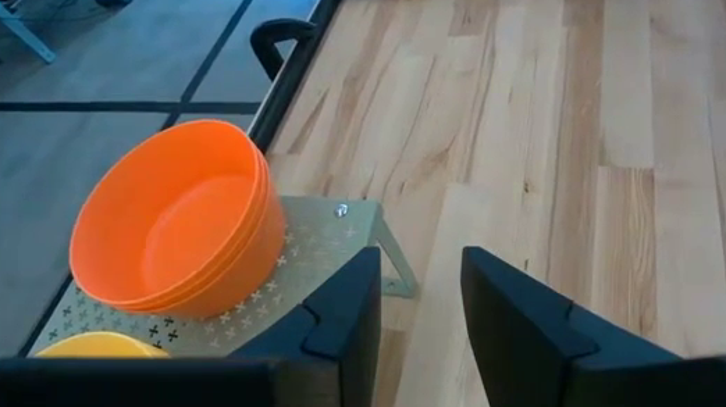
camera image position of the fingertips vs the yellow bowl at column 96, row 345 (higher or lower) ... Higher.
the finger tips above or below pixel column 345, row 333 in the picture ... Above.
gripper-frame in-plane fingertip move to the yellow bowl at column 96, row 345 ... 14.1 centimetres to the left, 8.0 centimetres down.
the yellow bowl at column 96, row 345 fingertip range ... 17.7 centimetres.
